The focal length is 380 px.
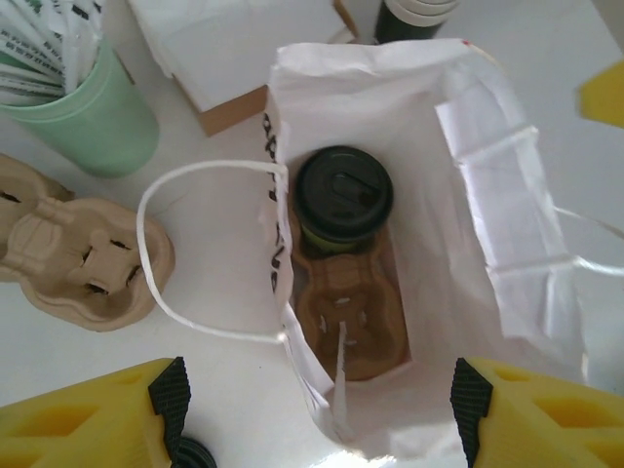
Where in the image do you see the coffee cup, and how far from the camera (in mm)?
[343, 193], 324 mm

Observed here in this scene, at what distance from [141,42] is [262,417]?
1.522ft

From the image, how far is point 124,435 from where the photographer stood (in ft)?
0.216

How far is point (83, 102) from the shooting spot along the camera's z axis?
302 millimetres

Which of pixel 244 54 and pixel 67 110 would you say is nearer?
pixel 67 110

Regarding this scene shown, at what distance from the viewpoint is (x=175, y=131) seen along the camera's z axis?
1.487 ft

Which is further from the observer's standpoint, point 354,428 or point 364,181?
point 364,181

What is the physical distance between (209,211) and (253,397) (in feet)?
0.689

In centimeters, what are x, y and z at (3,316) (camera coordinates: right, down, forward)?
(-32.2, 8.6, 39.5)

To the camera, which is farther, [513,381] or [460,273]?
[460,273]

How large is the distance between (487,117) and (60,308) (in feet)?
1.142

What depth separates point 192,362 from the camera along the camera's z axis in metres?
0.406

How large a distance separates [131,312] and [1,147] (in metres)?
0.275

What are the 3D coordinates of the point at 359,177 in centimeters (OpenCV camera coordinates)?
(4.0, -4.8, 32.9)

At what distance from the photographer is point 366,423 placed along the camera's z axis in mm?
205

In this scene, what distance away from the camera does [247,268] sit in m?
0.431

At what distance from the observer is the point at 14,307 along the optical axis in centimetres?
39.8

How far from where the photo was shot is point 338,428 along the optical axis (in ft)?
0.568

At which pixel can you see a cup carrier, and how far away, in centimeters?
(349, 317), 41.9 centimeters
